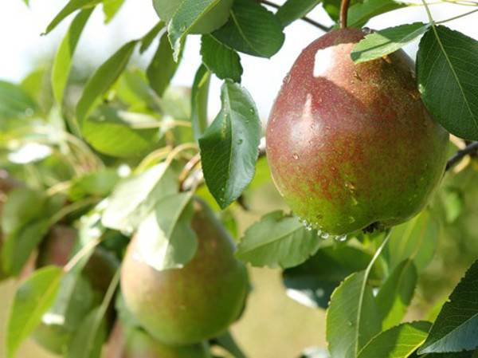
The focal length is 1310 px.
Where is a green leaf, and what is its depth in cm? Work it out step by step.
Pixel: (231, 145)
Endpoints: (221, 207), (239, 86)
Size in the image = √((239 - 221)² + (207 - 86)²) = 122 px
Physical size ≈ 5.5 cm
Distance from the camera = focal length × physical size / size in the image = 1310 × 5.5 / 122 = 59.1 cm
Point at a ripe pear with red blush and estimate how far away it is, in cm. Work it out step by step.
Pixel: (354, 138)
Endpoints: (323, 36), (381, 227)
Size in the image = √((381 - 323)² + (227 - 36)²) = 200 px
Physical size ≈ 8.5 cm
Distance from the camera = focal length × physical size / size in the image = 1310 × 8.5 / 200 = 55.7 cm
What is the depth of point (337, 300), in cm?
64.2
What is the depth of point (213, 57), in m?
0.62
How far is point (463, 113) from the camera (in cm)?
55.6
